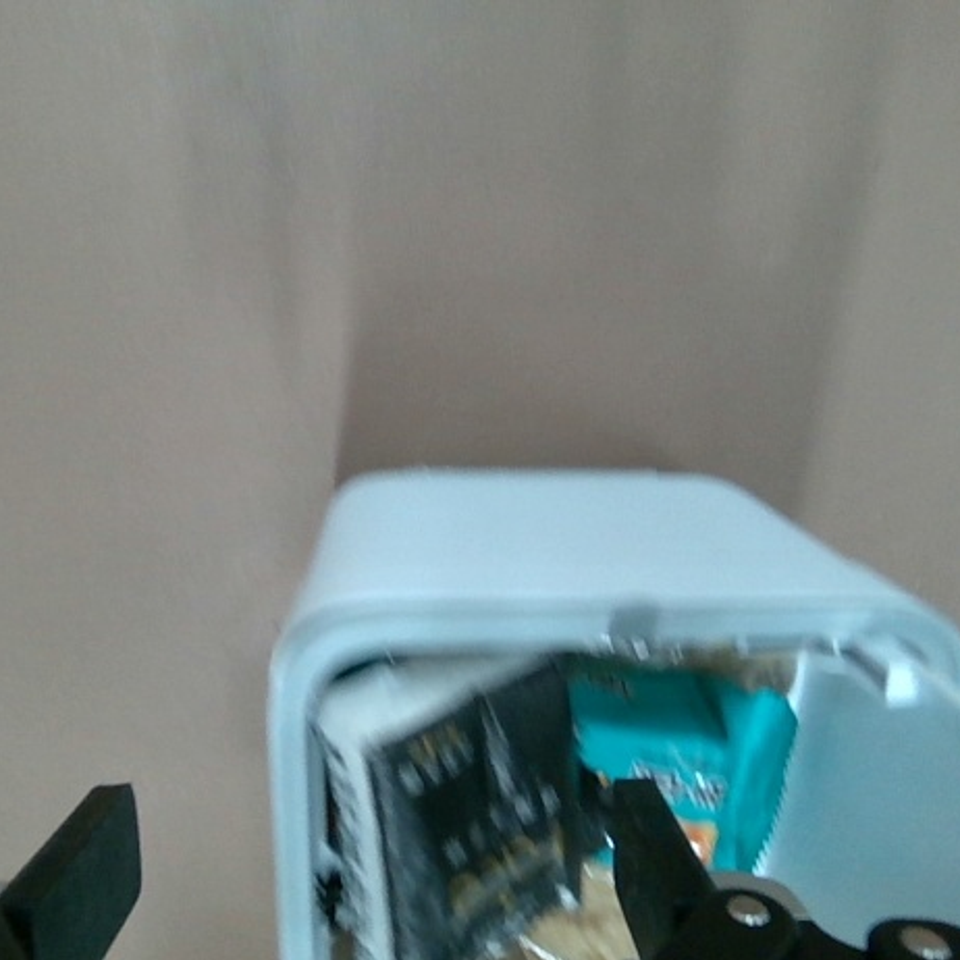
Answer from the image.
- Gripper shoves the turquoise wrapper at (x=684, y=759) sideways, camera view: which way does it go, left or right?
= right
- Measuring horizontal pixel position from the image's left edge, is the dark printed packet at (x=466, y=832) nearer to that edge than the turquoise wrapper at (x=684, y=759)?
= yes
